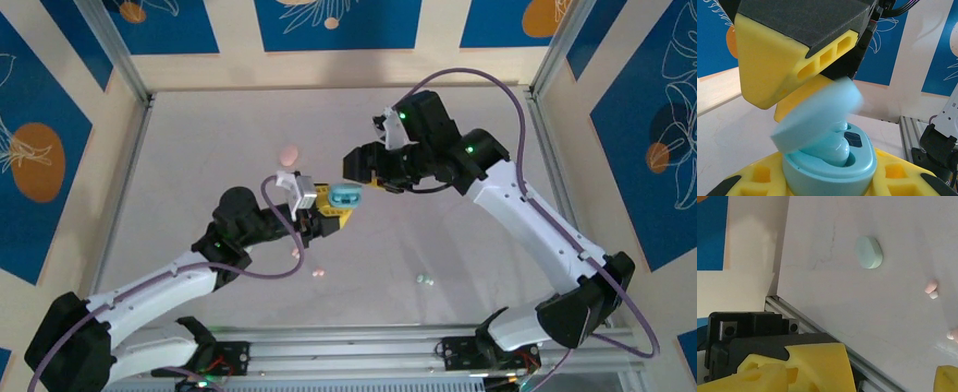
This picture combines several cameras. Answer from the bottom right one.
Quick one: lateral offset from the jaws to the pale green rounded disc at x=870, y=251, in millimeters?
Best guess: 17 millimeters right.
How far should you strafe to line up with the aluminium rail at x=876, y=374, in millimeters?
Best guess: 30 millimeters right.
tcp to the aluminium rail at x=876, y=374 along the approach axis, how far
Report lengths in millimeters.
Something like 282 millimeters.
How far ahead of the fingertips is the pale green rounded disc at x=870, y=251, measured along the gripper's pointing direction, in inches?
13.8 inches.
